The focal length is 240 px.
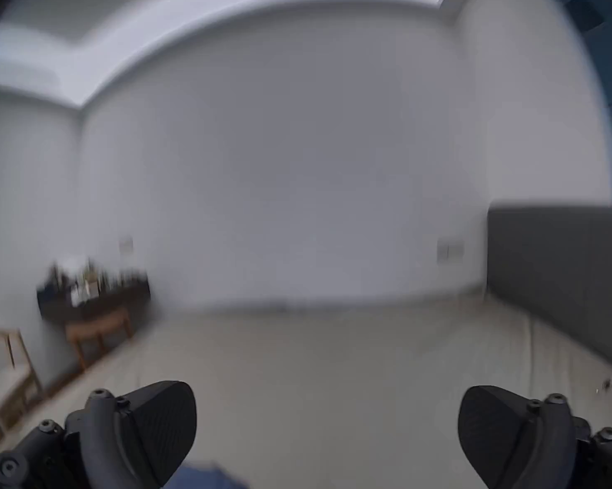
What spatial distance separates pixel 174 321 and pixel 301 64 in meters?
1.73

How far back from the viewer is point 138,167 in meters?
1.43

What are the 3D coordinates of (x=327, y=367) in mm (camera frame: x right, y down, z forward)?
(68, 413, 716)

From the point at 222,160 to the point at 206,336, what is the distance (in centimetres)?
99.2

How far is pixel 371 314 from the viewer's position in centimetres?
109.6

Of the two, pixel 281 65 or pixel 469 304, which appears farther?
pixel 281 65

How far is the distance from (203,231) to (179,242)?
0.710ft

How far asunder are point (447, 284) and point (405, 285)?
26.4cm

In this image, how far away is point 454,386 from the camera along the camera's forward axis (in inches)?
19.32

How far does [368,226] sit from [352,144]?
0.46 meters

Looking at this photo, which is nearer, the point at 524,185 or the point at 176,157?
the point at 524,185

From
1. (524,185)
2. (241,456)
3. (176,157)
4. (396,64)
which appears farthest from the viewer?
(176,157)

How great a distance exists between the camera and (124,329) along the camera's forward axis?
1.08 metres

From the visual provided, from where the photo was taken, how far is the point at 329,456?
36.6 centimetres

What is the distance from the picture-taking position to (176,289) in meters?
1.48

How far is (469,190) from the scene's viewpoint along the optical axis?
112.0cm

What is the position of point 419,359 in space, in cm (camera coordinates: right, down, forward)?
(37.8, 38.3, 66.3)

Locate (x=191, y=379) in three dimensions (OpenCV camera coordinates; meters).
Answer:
(-0.424, 0.469, 0.693)

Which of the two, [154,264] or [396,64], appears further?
[154,264]

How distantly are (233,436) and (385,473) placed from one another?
1.224ft

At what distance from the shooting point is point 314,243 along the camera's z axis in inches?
50.95

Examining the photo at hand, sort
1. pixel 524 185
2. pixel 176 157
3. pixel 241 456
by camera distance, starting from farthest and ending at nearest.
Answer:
pixel 176 157 → pixel 524 185 → pixel 241 456

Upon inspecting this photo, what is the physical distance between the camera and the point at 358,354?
76.9 centimetres
